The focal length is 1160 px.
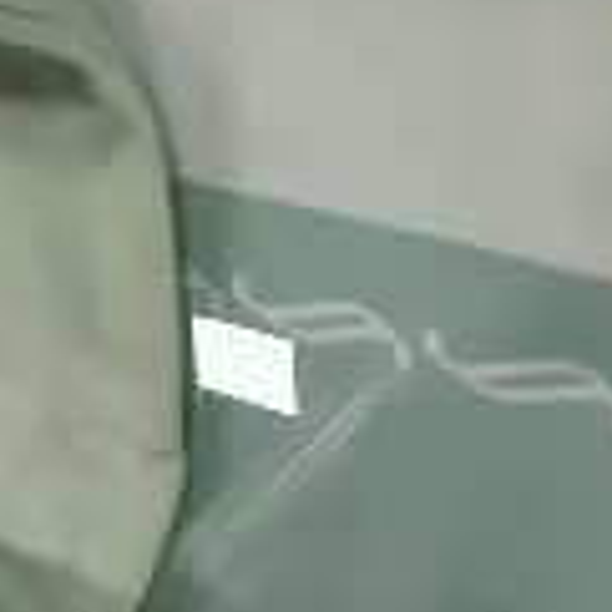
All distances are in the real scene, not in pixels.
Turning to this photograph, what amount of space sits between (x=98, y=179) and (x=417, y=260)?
0.062 m

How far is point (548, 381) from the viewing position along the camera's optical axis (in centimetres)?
17.8

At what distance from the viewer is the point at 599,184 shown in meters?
0.161

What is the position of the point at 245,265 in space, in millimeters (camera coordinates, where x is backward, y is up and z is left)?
(-199, 7, 10)

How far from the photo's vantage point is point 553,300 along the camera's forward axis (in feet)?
0.563

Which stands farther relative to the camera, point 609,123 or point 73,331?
point 73,331

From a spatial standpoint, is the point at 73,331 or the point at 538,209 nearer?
the point at 538,209

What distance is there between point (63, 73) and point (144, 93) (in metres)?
0.014

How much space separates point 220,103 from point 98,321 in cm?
5.6

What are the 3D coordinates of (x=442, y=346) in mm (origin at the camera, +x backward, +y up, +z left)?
(-185, -7, -22)

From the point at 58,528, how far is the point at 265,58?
0.426ft

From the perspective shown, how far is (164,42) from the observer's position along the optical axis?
0.615 ft

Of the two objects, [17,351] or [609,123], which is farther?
[17,351]

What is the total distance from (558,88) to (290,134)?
0.044 m

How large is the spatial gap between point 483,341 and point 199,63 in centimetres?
6.2

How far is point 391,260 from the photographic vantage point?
18.3cm

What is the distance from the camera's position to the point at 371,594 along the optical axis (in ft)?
0.714

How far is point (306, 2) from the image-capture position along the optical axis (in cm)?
17.2

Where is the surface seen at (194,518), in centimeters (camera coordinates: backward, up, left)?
(-23.6, -4.4, 2.3)

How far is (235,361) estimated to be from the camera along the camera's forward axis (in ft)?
0.690

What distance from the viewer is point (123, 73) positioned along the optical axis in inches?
7.59
